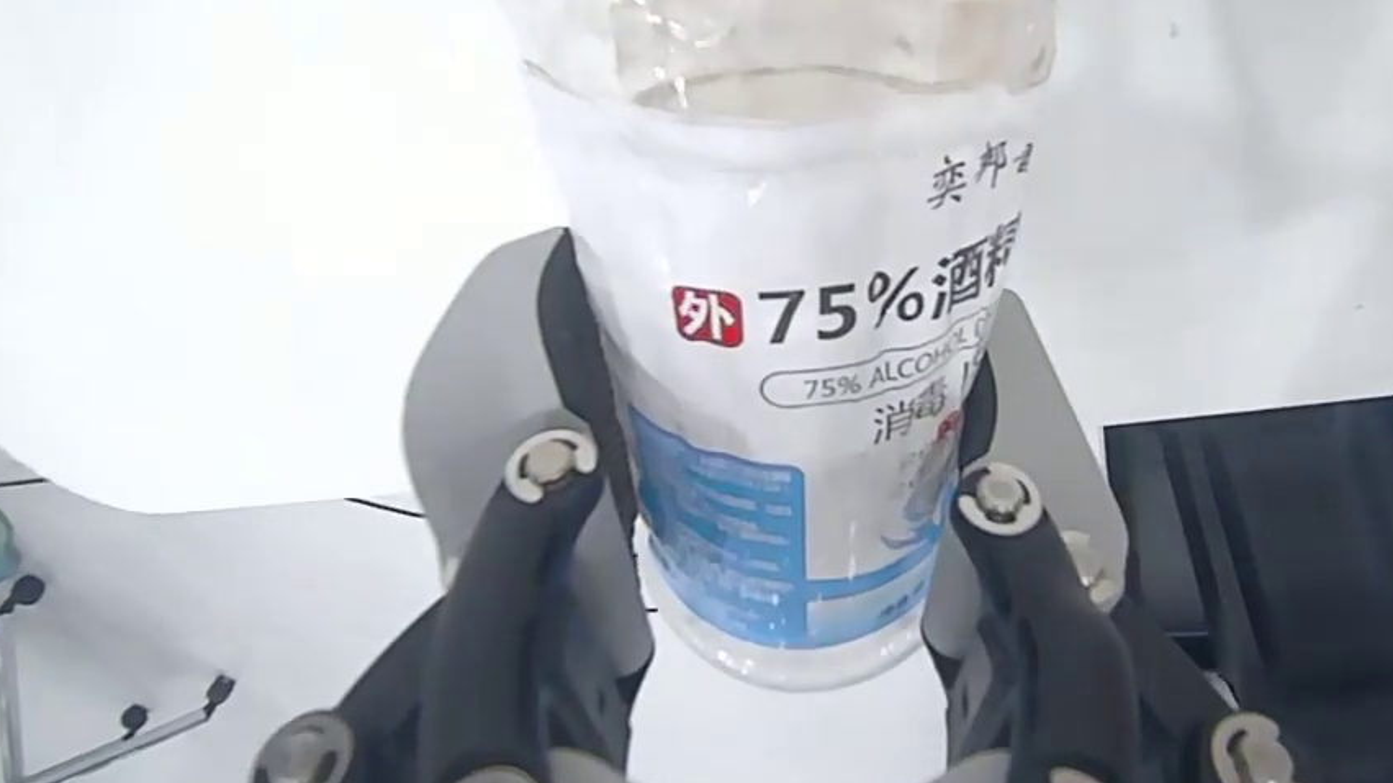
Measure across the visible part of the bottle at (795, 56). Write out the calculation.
True size ≈ 5.1 cm
Edge pixels: (518, 32), (1043, 79)
Apparent size = sqrt((1043 - 518)^2 + (79 - 32)^2) = 527 px
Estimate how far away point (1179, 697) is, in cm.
7.6
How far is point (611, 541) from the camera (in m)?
0.089
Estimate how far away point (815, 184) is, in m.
0.071
